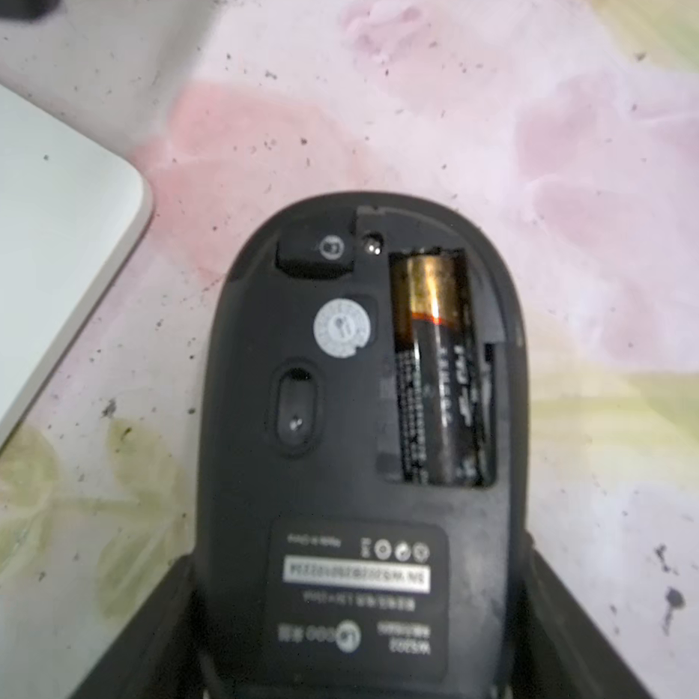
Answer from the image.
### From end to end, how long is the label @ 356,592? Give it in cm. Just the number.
2.8

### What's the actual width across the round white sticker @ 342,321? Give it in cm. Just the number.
1.1

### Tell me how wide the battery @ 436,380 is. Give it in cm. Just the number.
1.4

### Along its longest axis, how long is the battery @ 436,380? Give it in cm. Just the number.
4.0

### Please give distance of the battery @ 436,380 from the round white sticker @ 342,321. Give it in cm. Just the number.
2.0

